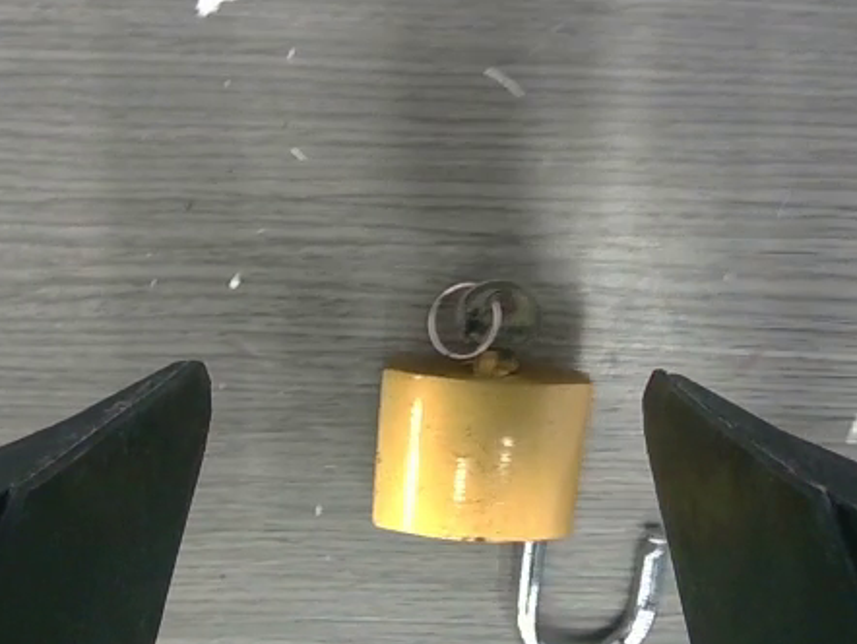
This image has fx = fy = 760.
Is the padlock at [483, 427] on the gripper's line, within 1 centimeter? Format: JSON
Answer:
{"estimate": false}
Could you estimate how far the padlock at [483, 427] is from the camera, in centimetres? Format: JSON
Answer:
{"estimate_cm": 16.5}
